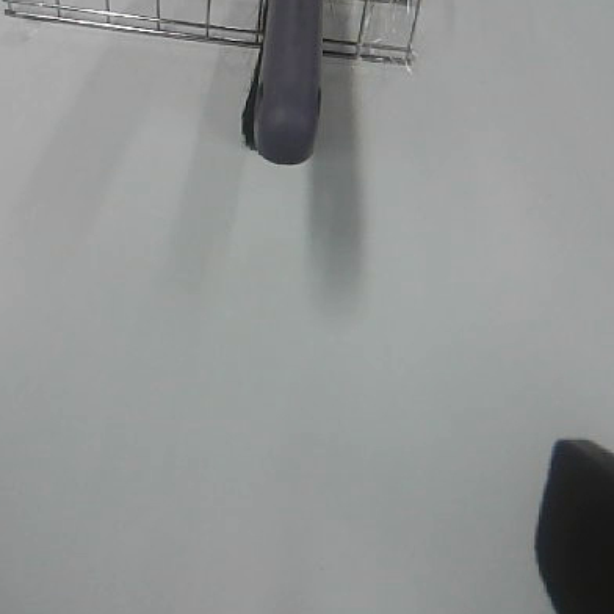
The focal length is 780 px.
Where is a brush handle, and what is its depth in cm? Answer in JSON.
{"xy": [292, 55], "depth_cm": 33.9}
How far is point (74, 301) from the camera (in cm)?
41.7
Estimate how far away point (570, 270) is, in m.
0.450
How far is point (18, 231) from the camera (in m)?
0.445
